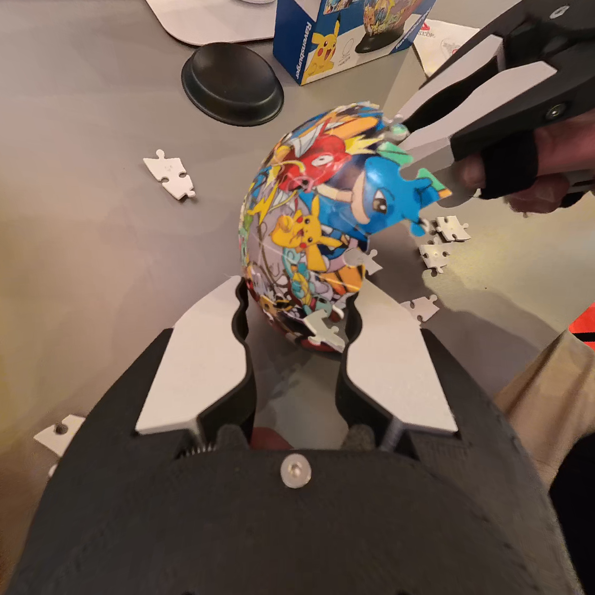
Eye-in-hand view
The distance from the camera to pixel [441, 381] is 71 millimetres.
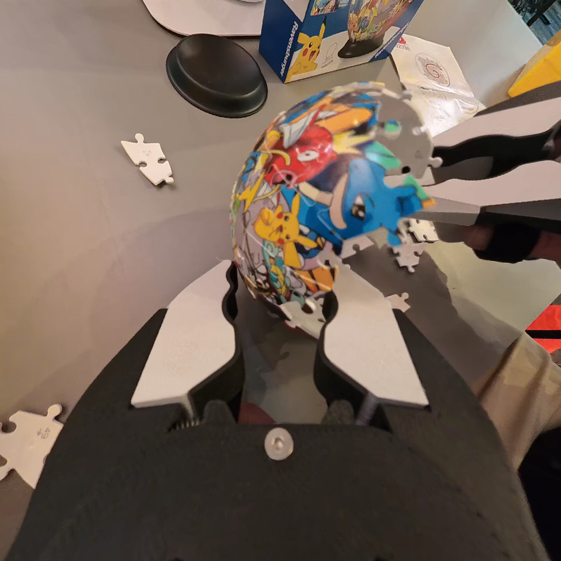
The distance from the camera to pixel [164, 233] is 166 millimetres.
